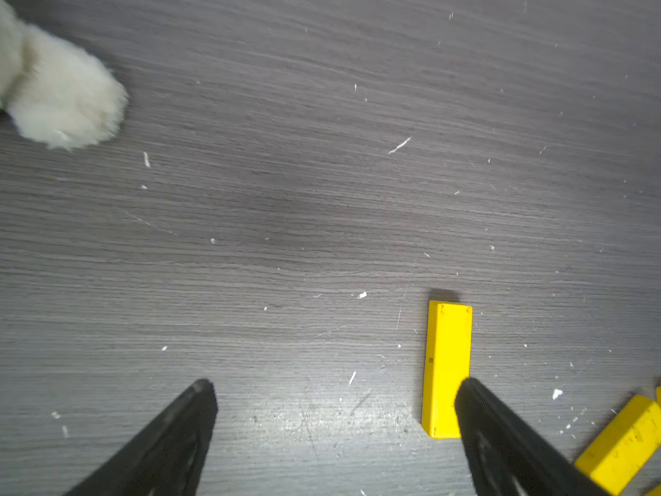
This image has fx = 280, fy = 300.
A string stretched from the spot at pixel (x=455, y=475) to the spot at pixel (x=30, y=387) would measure 297 mm.
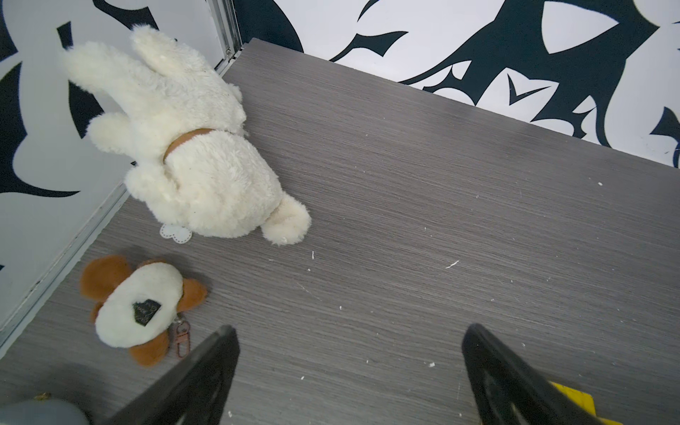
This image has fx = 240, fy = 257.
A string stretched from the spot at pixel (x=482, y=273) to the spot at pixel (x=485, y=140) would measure 259 mm.
